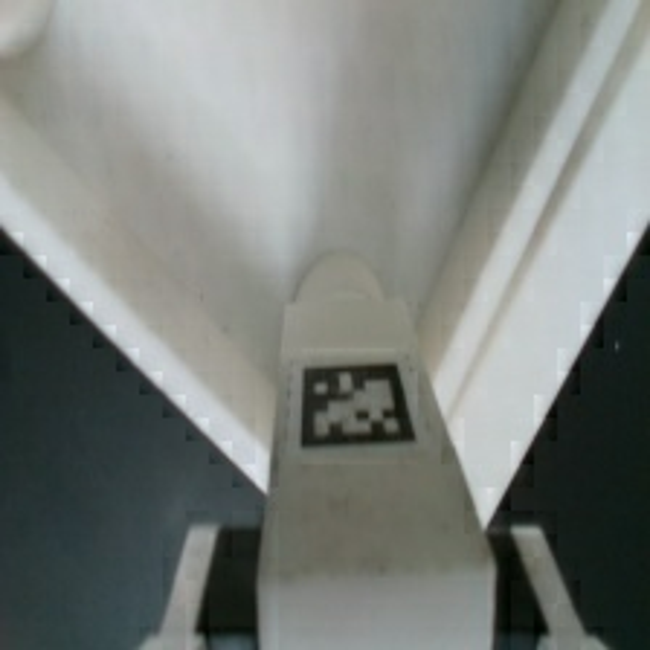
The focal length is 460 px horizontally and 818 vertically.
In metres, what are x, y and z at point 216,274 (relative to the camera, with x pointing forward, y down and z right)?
(0.146, -0.008, -0.036)

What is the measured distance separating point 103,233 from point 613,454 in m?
0.17

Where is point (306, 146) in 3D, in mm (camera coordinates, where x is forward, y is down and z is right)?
(140, -30, -7)

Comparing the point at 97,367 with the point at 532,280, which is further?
the point at 97,367

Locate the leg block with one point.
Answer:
(361, 436)

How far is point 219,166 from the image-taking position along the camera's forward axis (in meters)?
0.14

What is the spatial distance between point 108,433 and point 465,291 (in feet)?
0.39

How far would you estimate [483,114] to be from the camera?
13.9cm

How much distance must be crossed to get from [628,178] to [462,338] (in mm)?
47

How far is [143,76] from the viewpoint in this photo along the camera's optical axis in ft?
0.44

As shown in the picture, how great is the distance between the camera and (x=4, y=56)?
0.13 m

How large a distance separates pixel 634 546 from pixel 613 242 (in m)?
0.09

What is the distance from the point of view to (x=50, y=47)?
0.432 ft

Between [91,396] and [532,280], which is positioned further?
[91,396]

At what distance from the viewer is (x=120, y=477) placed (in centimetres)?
15.9

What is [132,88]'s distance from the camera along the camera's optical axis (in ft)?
0.44

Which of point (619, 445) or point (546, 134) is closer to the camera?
point (546, 134)

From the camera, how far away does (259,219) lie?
14.3cm
